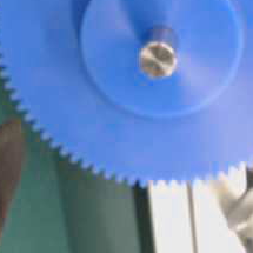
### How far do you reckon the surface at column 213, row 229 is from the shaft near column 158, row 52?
Approx. 118 millimetres.

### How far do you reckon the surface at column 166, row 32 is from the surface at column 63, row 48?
Approx. 40 millimetres.

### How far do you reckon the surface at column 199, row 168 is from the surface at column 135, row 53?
Approx. 54 millimetres.

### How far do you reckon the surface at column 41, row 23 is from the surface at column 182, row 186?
Approx. 101 millimetres.

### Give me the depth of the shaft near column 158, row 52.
Approx. 231 millimetres.

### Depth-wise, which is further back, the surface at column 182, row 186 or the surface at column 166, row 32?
The surface at column 182, row 186.

